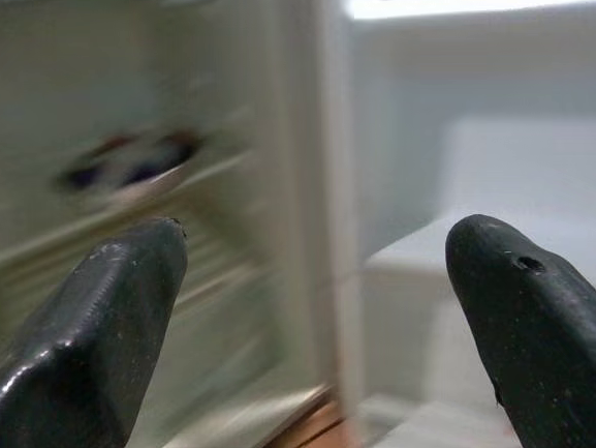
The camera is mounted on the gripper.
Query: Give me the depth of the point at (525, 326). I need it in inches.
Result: About 2.8 inches from the camera.
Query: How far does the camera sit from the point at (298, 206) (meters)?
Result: The depth is 0.403 meters.
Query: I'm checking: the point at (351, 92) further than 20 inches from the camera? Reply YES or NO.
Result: NO
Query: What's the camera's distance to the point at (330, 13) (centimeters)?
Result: It's about 24.7 centimeters away.
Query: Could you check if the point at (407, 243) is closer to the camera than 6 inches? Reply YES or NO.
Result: NO
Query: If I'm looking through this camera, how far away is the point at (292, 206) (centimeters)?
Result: That's 41.0 centimeters.
